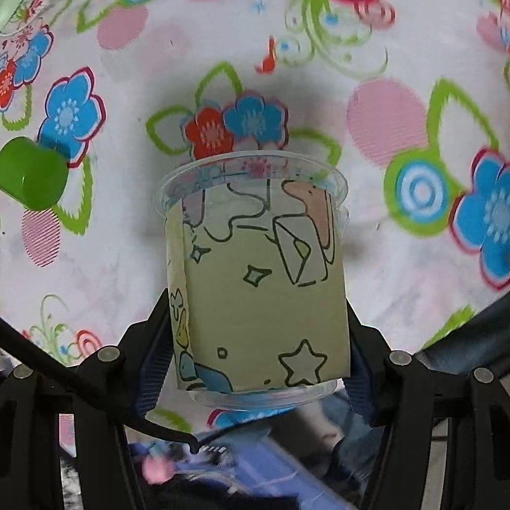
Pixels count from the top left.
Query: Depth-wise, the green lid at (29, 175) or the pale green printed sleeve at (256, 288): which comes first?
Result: Should be the pale green printed sleeve.
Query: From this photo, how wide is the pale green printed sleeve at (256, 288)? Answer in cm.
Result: Looks like 5.2 cm.
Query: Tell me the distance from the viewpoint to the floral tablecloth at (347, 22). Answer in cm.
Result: Around 17.8 cm.
